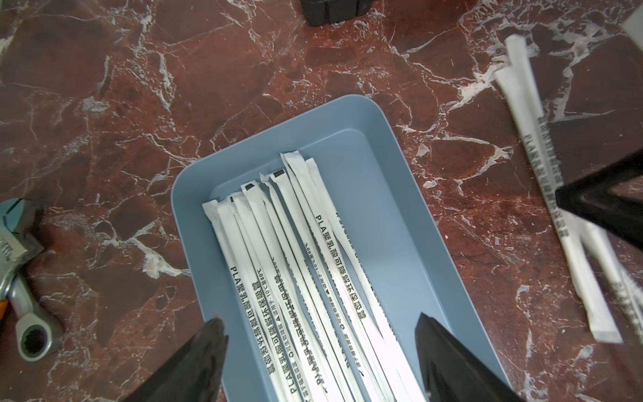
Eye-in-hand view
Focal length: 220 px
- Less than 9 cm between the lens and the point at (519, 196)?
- no
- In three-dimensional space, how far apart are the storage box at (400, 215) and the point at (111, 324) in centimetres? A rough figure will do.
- approx. 29 cm
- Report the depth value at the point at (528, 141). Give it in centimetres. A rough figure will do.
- approx. 21 cm
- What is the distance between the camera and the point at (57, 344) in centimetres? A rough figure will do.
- approx. 21 cm
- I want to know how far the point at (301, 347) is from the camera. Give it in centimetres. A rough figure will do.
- approx. 19 cm
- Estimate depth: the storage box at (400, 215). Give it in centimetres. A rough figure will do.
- approx. 21 cm
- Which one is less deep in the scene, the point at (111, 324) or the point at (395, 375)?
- the point at (395, 375)
